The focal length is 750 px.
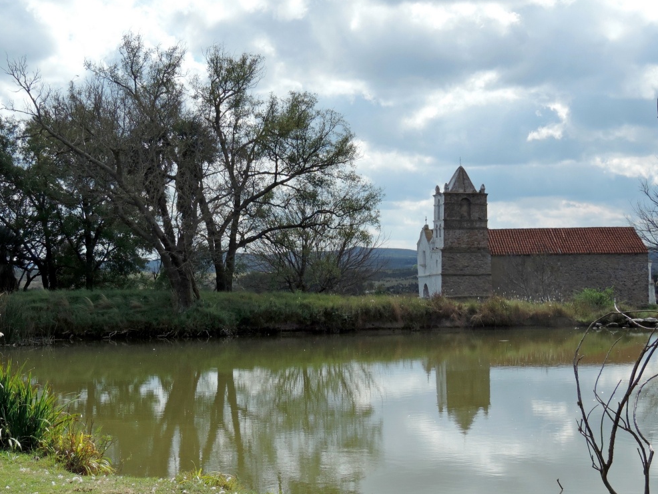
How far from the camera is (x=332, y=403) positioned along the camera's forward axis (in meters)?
13.6

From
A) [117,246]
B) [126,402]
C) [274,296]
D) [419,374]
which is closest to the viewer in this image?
[126,402]

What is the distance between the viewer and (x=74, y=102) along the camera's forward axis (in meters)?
25.5

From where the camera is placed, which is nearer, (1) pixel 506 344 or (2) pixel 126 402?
(2) pixel 126 402

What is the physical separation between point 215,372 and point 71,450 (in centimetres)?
1027

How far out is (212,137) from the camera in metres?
29.7

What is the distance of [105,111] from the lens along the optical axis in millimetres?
25328

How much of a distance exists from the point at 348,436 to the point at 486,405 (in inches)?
137

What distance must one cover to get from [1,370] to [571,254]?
41.1 m

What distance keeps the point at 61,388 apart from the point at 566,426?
9.61 metres

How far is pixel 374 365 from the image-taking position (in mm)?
18972

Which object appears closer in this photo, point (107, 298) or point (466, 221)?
point (107, 298)

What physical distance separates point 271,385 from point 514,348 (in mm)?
9870

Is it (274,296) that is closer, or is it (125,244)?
(274,296)

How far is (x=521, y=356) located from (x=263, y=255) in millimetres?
17071

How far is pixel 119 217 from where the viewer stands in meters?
26.3

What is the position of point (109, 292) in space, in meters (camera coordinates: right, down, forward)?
(-8.36, 1.71, 28.23)

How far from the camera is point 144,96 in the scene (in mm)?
26690

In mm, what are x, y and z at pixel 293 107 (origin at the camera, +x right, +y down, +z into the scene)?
(-1522, -5918, 31700)

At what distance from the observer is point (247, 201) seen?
2973cm

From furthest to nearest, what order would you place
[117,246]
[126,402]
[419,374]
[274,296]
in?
[117,246] → [274,296] → [419,374] → [126,402]

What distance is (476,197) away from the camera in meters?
46.3

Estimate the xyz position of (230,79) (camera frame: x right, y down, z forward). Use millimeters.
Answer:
(-4062, -6923, 30652)
